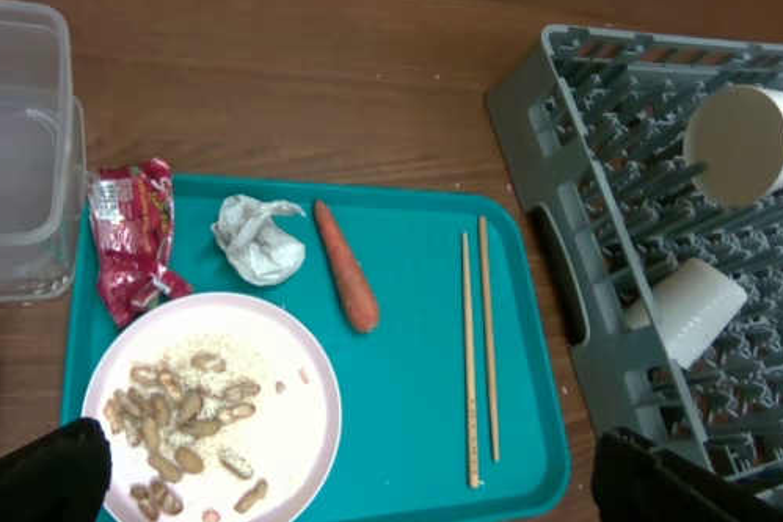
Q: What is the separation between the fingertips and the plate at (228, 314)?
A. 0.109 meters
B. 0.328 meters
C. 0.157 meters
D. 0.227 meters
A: B.
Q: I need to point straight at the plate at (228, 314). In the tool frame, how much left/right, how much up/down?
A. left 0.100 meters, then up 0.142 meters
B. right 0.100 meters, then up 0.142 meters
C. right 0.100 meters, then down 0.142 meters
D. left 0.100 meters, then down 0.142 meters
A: D.
